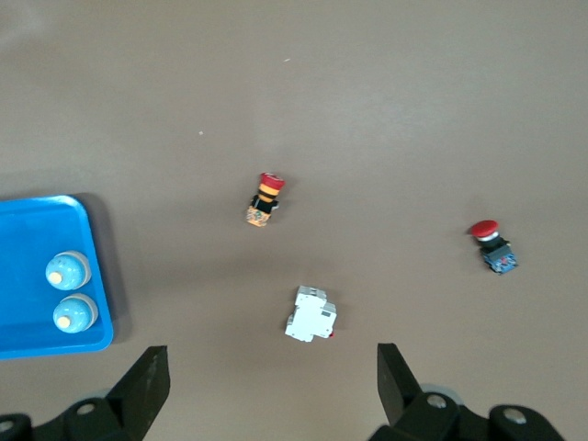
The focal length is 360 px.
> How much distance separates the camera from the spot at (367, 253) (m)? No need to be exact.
0.56 m
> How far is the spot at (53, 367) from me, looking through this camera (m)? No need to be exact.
0.64 m
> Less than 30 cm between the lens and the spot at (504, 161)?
No
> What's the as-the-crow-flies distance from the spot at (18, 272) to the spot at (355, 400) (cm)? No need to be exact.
62 cm
